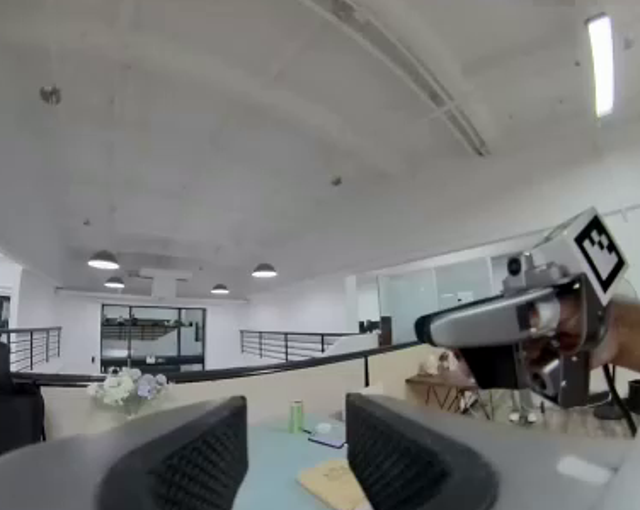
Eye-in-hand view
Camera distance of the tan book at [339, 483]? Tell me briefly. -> The tan book at [339, 483] sits 56 cm from the camera.
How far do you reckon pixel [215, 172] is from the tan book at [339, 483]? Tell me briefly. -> Pixel [215, 172] and the tan book at [339, 483] sit about 384 cm from each other.
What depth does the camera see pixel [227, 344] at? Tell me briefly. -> Pixel [227, 344] sits 613 cm from the camera.
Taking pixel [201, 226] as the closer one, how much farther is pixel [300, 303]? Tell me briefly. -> From the viewpoint, pixel [300, 303] is farther than pixel [201, 226] by approximately 107 cm.
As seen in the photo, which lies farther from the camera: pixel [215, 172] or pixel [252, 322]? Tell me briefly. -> Looking at pixel [215, 172] and pixel [252, 322], the one further back is pixel [252, 322].
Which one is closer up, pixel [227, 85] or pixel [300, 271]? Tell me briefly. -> Pixel [227, 85] and pixel [300, 271] differ in depth, and the closer of them is pixel [227, 85].
